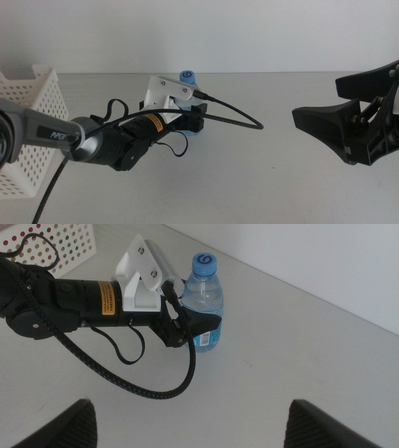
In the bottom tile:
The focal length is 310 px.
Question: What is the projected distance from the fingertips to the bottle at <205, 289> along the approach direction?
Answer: About 12.5 in.

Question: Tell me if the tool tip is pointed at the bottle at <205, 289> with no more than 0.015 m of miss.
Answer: no

